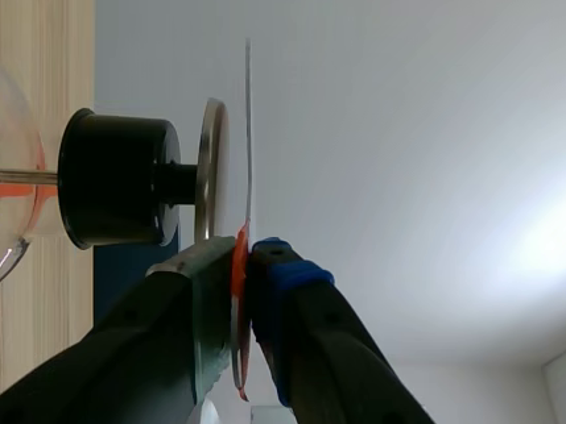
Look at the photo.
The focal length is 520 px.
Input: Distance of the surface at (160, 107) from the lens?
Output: Approximately 1.261 m
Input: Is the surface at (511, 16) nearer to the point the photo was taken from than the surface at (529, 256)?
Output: Yes
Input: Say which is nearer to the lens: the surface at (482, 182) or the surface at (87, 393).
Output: The surface at (87, 393)
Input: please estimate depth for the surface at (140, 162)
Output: Approximately 0.134 m
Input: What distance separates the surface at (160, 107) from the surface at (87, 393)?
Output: Approximately 1.254 m
